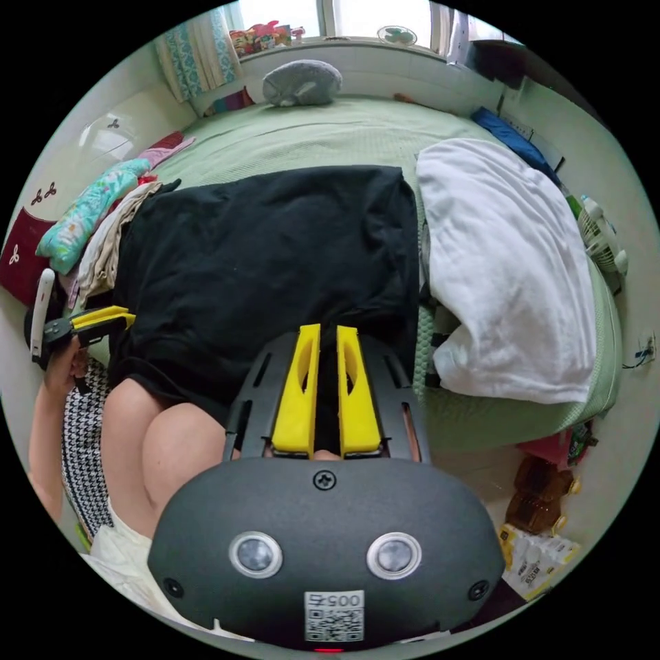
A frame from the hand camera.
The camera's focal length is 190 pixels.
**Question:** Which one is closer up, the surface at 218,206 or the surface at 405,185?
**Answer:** The surface at 405,185.

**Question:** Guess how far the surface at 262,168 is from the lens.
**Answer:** Approx. 27.2 cm.

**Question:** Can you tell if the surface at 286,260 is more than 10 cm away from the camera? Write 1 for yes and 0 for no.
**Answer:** 1

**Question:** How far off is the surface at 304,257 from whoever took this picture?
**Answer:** Approx. 19.6 cm.

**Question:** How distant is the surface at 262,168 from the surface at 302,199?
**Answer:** Approx. 16.5 cm.

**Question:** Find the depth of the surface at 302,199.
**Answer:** Approx. 22.7 cm.

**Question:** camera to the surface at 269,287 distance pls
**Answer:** Approx. 19.0 cm.

